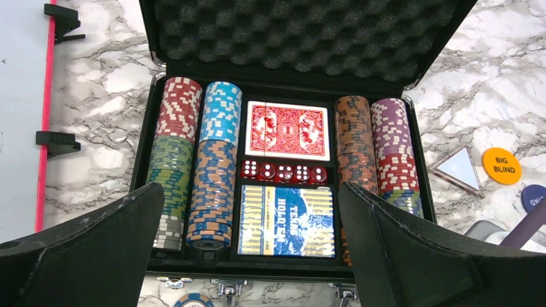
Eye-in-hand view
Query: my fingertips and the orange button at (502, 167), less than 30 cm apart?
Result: no
